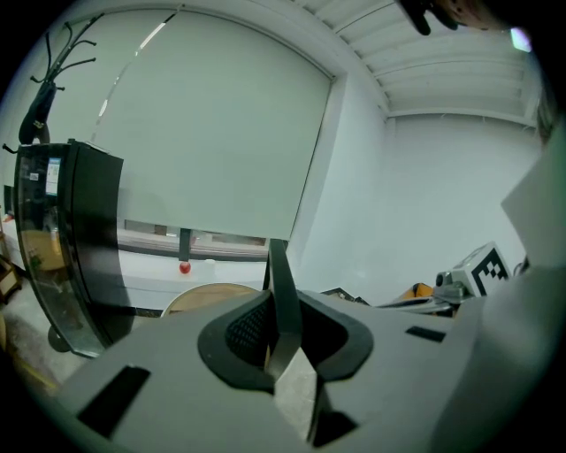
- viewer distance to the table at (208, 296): 26 inches
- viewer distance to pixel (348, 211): 52 inches
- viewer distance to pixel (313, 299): 4 inches
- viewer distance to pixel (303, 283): 50 inches
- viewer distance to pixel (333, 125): 39 inches
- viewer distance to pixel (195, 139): 27 inches
